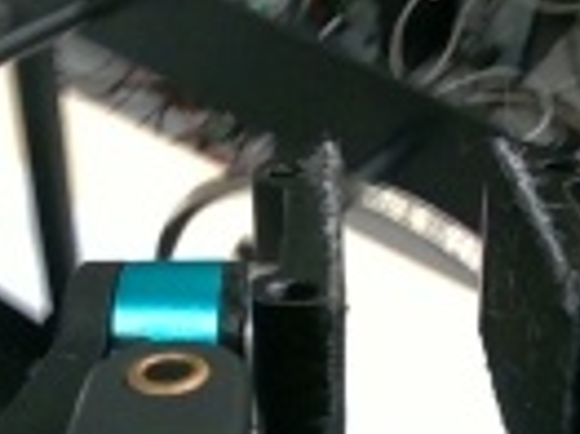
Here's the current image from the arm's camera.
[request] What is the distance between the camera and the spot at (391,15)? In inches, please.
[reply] 62.4 inches
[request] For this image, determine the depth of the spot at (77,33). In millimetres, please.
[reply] 189 millimetres
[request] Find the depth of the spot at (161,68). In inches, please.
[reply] 7.1 inches
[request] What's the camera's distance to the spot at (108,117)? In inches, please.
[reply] 19.3 inches
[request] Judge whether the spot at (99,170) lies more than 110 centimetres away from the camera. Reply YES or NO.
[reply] NO
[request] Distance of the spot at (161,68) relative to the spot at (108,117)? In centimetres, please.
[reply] 31.9 centimetres
